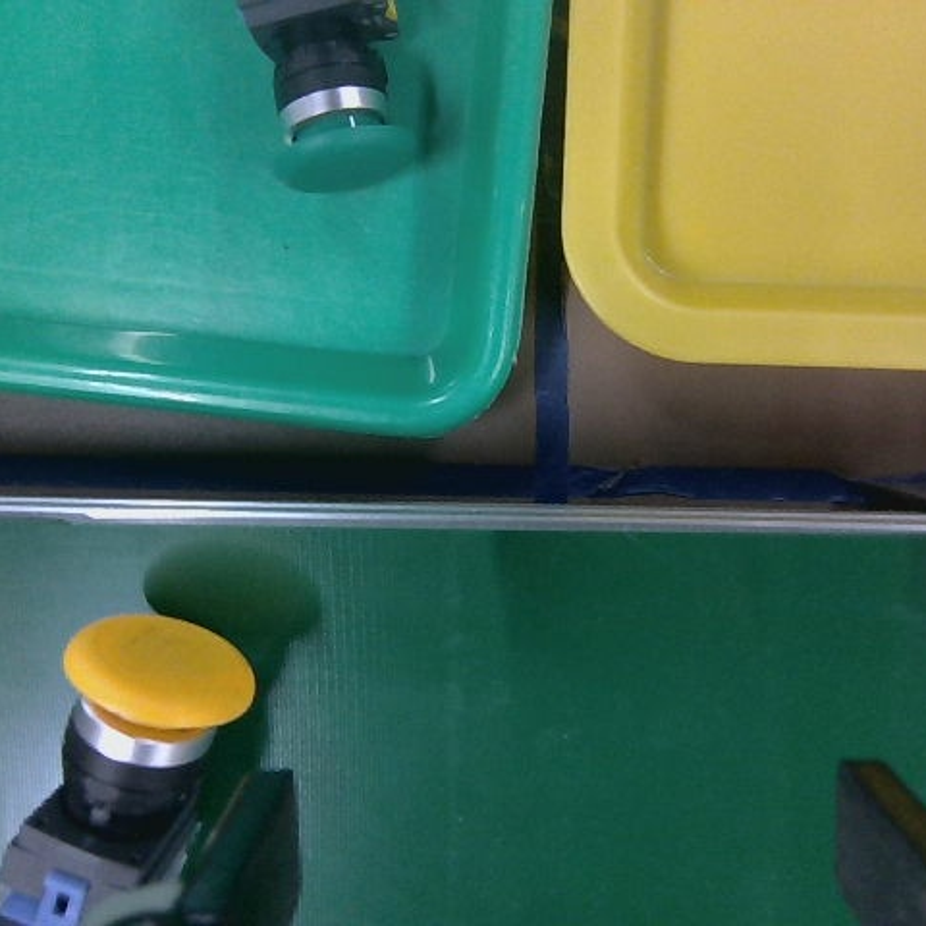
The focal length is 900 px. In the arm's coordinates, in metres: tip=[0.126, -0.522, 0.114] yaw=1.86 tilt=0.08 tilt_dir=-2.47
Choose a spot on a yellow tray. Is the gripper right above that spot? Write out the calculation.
Yellow tray: at (847, 182)
Spot straight below the gripper: (552, 706)
Gap right in the picture ≈ 0.088 m
Gap up in the picture ≈ 0.131 m
Picture right, in the arm's axes = (cos(yaw), sin(yaw)) = (cos(1.86), sin(1.86)) = (-0.285, 0.958)
Picture up, in the arm's axes = (-sin(yaw), cos(yaw)) = (-0.958, -0.285)
Move = gap right × picture right + gap up × picture up = 0.088 × (-0.285, 0.958) + 0.131 × (-0.958, -0.285) = (-0.151, 0.047) m
Goal = tip + move = (0.126, -0.522) + (-0.151, 0.047) = (-0.025, -0.475) m
Length of the move = √((-0.151)² + 0.047²) = 0.158 m
Lined up (within 0.02 m)? 0.158 ≥ 0.02, so no
